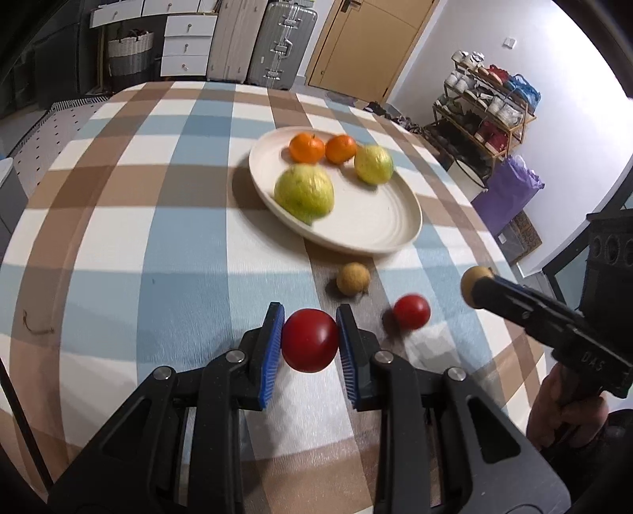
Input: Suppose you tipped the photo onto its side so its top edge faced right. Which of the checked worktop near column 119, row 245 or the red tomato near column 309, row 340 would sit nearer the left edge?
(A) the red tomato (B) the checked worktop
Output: A
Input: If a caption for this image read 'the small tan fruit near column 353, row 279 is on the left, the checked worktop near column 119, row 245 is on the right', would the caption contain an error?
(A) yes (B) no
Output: A
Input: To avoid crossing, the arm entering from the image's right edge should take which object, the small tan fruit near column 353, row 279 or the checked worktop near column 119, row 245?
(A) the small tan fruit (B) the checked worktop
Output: A
